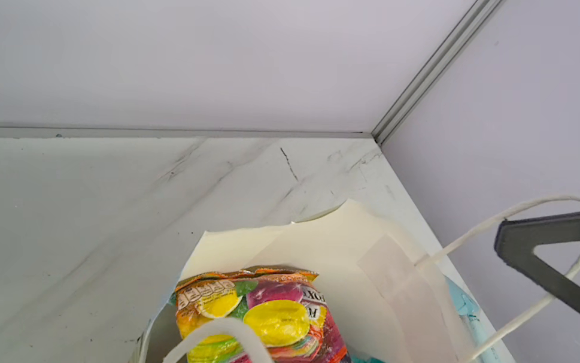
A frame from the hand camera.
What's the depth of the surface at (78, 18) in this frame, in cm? 46 centimetres
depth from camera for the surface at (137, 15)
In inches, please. 19 inches
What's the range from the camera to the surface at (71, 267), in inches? 17 inches
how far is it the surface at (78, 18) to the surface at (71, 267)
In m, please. 0.25 metres
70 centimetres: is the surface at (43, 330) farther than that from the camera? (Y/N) N
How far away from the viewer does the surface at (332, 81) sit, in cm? 75 centimetres
